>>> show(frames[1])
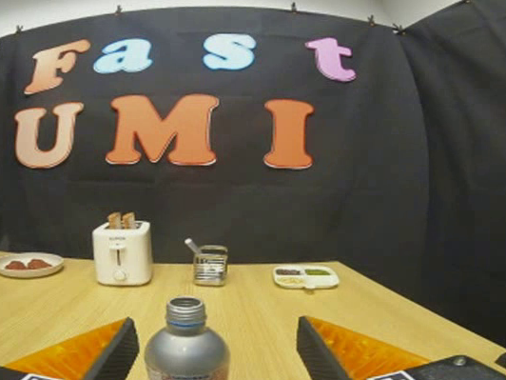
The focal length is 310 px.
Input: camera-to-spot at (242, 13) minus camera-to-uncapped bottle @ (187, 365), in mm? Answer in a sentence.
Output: The camera's distance to the spot at (242, 13) is greater than its distance to the uncapped bottle @ (187, 365) by 813 mm.
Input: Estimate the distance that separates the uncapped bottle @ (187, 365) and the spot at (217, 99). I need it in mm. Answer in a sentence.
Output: The spot at (217, 99) lies at a distance from the uncapped bottle @ (187, 365) of about 940 mm.
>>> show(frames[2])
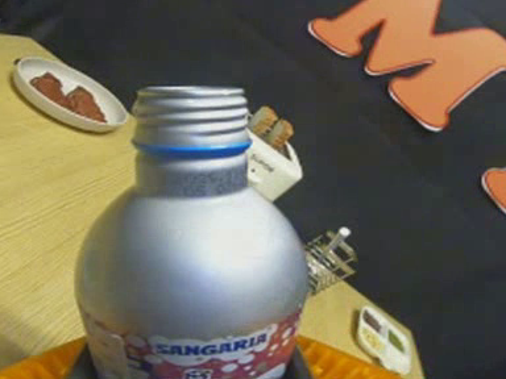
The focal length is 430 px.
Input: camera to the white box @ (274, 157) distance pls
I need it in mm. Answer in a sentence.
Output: Along the camera's viewing axis, the white box @ (274, 157) is 653 mm out.
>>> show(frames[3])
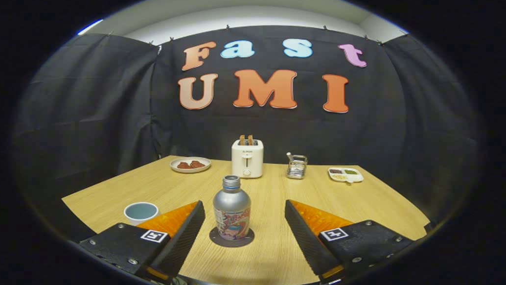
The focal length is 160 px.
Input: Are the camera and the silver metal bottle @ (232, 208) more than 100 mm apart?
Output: Yes
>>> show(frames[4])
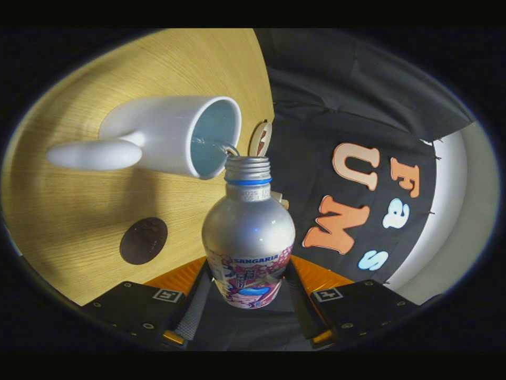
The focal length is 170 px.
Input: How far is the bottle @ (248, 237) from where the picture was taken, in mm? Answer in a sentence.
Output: The distance from the camera to the bottle @ (248, 237) is 95 mm.
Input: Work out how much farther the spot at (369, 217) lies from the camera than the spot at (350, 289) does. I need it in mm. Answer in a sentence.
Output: How much farther the spot at (369, 217) is than the spot at (350, 289) from the camera: 713 mm.
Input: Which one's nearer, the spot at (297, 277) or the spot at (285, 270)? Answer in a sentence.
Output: Comparing the spot at (297, 277) and the spot at (285, 270), the smaller distance from the camera belongs to the spot at (297, 277).
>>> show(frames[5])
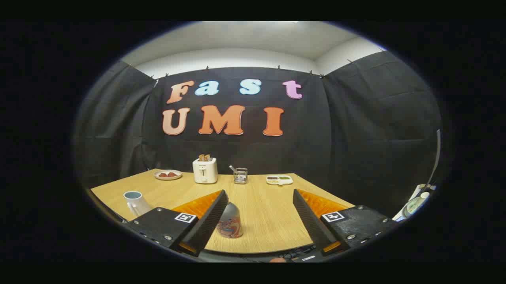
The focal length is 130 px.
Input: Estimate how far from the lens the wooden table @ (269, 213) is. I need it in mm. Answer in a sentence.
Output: From the viewpoint of this photo, the wooden table @ (269, 213) is 415 mm away.
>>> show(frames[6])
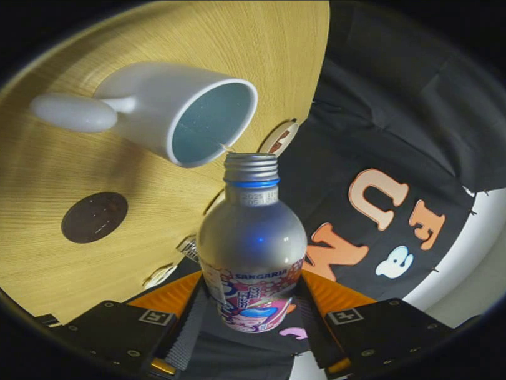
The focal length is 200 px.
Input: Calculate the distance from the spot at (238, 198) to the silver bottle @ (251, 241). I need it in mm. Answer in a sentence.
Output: The distance from the spot at (238, 198) to the silver bottle @ (251, 241) is 26 mm.
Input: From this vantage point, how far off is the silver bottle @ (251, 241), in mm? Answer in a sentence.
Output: The silver bottle @ (251, 241) sits 96 mm from the camera.
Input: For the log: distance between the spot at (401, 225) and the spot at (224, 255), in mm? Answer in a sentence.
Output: The spot at (401, 225) and the spot at (224, 255) are 979 mm apart.
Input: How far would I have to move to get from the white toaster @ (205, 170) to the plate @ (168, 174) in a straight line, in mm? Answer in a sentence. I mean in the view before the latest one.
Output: The distance of the white toaster @ (205, 170) from the plate @ (168, 174) is about 358 mm.
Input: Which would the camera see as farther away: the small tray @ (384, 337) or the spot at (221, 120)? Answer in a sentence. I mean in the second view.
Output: Out of the small tray @ (384, 337) and the spot at (221, 120), the one further from the camera is the small tray @ (384, 337).
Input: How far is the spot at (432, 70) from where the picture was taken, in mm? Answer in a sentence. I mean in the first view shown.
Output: Looking through the camera, the spot at (432, 70) is about 961 mm away.
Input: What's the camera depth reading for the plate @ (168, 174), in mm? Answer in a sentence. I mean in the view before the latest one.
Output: The camera depth at the plate @ (168, 174) is 754 mm.
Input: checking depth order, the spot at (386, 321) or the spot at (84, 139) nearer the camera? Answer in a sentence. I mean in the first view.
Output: Between the spot at (386, 321) and the spot at (84, 139), the one that comes first in depth is the spot at (386, 321).
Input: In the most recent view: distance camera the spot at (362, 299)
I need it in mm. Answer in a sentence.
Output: In camera coordinates, the spot at (362, 299) has a depth of 85 mm.
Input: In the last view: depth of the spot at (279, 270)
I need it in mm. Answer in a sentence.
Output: The distance from the camera to the spot at (279, 270) is 99 mm.
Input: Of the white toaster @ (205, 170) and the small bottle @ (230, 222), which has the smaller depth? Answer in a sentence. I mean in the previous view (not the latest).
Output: Comparing the white toaster @ (205, 170) and the small bottle @ (230, 222), the smaller distance from the camera belongs to the small bottle.
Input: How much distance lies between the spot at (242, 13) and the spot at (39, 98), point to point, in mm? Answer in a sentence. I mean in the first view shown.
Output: In the real scene, the spot at (242, 13) and the spot at (39, 98) are separated by 889 mm, point to point.
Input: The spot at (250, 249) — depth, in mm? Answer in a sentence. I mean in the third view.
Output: The camera sees the spot at (250, 249) at a depth of 263 mm.
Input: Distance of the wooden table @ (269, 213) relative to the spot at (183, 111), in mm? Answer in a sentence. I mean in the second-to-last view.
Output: Going straight from the spot at (183, 111) to the wooden table @ (269, 213) covers 1104 mm.
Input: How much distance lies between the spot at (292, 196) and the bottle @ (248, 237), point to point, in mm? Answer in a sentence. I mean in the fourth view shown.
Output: Measured in 3D, the distance from the spot at (292, 196) to the bottle @ (248, 237) is 793 mm.
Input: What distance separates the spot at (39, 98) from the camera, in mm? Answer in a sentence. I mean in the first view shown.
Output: The camera is separated from the spot at (39, 98) by 936 mm.
